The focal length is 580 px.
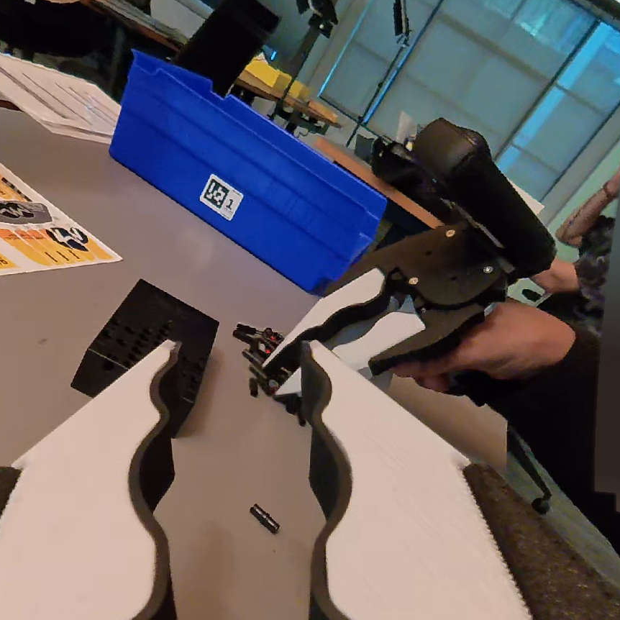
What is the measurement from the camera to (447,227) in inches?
15.94

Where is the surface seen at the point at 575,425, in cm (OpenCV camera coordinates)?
(18.0, 8.4, 41.4)

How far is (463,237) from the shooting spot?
39.3cm

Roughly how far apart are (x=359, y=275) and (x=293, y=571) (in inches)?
8.67

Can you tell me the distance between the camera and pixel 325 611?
0.218 ft

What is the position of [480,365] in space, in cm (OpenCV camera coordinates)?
(10.9, 4.1, 39.2)

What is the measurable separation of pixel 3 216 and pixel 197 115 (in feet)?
0.880

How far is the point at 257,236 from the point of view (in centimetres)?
62.1

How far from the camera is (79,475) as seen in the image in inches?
3.36

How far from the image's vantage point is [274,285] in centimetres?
58.4

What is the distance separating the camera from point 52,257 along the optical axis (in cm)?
36.8

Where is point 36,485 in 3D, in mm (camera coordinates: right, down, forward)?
(-43, 27, 82)

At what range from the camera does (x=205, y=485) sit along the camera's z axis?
262 millimetres

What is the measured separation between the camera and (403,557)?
0.075 m
